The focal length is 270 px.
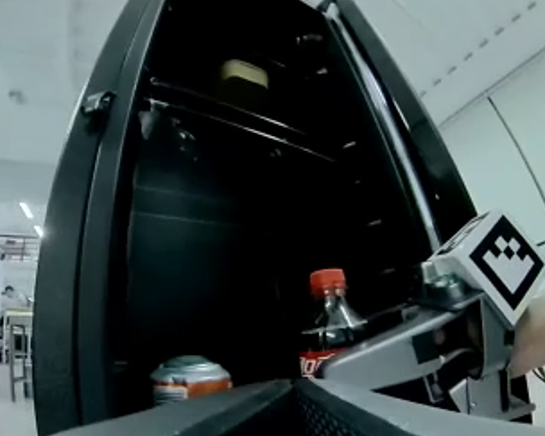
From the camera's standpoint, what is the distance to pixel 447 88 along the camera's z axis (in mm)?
2897

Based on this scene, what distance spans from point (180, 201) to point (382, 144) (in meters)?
0.34

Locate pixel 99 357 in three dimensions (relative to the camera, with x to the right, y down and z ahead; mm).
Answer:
(-79, 61, 102)

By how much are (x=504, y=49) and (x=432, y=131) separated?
361.4cm

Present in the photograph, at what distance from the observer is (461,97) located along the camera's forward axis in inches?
110.28

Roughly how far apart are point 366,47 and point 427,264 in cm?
43.4

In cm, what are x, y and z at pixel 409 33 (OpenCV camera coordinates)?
(140.4, -199.4, 237.9)

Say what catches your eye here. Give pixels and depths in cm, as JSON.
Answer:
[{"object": "black fridge", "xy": [110, 250], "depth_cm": 12.9}, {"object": "can", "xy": [190, 375], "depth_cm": 16.5}]

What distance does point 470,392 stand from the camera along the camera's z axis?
0.14m

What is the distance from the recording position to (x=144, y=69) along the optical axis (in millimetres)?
199

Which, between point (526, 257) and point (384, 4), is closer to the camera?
point (526, 257)

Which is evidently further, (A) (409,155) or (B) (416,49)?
(B) (416,49)

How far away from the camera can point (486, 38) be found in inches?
91.57

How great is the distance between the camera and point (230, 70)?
0.52 m

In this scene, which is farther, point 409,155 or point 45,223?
point 409,155

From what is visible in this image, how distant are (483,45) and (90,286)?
4029 mm

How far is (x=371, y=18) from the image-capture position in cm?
225.1

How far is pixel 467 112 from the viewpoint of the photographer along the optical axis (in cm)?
282.2
